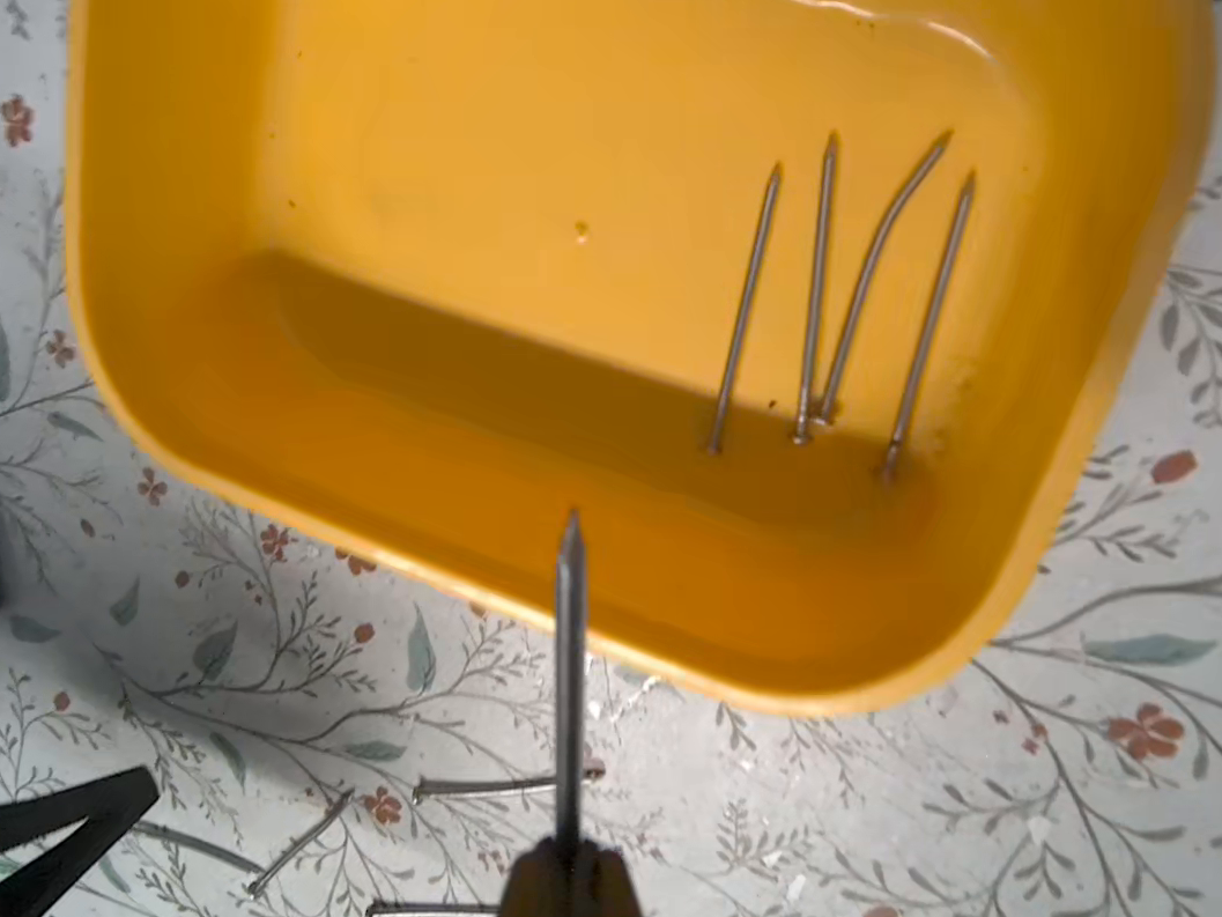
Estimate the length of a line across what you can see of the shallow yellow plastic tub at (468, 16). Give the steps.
Real span ≈ 24.2 cm
Edges: (68, 164), (1155, 284)
Apparent span = √((1155 − 68)² + (284 − 164)²) = 1094 px
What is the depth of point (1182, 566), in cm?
19.8
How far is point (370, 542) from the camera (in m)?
0.197
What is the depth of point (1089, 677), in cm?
21.0
